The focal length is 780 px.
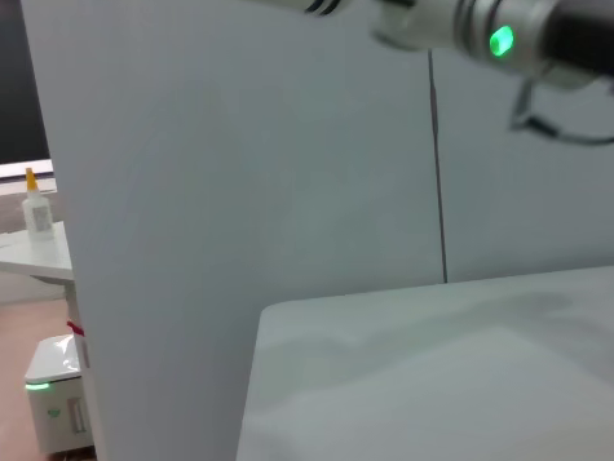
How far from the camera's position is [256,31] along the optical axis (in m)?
0.780

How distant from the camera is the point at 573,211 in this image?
84.8 cm

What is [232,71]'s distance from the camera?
78.9cm

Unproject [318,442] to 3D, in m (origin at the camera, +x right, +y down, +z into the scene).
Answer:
(0.008, 0.140, 0.515)

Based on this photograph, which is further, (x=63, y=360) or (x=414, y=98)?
(x=63, y=360)

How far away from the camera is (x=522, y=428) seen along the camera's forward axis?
0.513 metres

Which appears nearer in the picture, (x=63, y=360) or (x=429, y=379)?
(x=429, y=379)

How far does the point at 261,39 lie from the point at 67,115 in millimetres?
207

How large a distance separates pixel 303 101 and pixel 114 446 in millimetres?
436

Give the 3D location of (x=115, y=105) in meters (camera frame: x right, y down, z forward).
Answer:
(-0.190, -0.125, 0.791)

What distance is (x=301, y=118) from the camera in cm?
80.4

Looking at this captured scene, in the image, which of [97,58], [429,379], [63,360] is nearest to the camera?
[429,379]

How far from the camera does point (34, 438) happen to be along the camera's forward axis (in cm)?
241.0

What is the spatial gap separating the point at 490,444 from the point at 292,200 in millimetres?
393

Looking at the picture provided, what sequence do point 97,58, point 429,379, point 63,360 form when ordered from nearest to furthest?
point 429,379, point 97,58, point 63,360

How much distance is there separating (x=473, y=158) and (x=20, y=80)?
4718 millimetres

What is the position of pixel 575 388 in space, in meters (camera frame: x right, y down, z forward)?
(0.196, 0.115, 0.566)

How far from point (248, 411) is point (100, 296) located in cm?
32.7

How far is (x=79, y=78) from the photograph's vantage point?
783 mm

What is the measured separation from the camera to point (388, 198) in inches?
32.73

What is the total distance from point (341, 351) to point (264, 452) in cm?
17.3

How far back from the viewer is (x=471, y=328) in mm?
698

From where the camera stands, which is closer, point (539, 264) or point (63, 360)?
point (539, 264)
